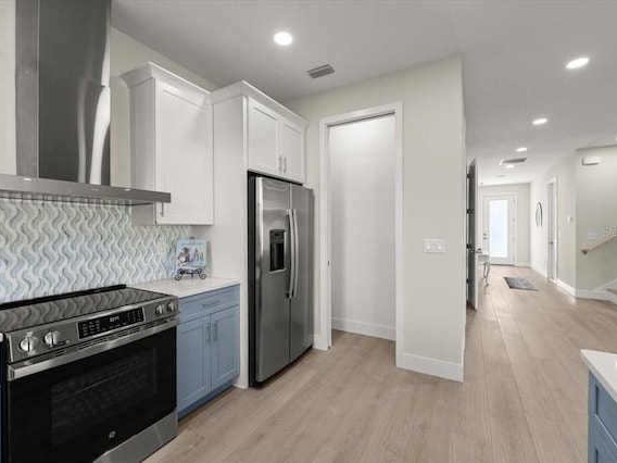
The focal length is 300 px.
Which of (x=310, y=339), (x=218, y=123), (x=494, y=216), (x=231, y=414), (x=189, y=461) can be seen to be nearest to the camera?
(x=189, y=461)

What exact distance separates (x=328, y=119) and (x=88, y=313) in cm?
269

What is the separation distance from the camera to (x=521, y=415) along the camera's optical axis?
211 cm

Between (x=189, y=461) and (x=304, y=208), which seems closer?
(x=189, y=461)

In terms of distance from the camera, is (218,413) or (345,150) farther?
(345,150)

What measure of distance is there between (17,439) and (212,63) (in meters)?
2.84

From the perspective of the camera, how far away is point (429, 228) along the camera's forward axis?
2.71 metres

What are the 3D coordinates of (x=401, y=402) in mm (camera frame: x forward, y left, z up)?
(2281, -712, -1312)

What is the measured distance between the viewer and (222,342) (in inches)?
90.8

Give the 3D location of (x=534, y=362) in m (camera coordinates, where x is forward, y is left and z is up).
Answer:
(2.95, -2.25, -1.30)

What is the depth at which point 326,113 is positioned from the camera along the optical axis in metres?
3.23

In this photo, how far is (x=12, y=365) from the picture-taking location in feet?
4.09

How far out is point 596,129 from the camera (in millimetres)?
4589

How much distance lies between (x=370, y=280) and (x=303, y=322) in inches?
44.3

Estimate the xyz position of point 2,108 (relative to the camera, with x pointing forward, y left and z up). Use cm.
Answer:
(169, 173, 70)

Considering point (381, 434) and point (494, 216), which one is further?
point (494, 216)

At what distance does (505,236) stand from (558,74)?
27.1 ft

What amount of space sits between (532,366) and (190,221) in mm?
3434

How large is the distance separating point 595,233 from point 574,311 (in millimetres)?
1832

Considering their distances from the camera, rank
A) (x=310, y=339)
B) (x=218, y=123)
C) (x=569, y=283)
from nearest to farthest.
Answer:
(x=218, y=123) → (x=310, y=339) → (x=569, y=283)

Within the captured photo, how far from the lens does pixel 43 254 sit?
1.86 meters

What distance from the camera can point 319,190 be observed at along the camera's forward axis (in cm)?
324

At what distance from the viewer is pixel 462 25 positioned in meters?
2.20
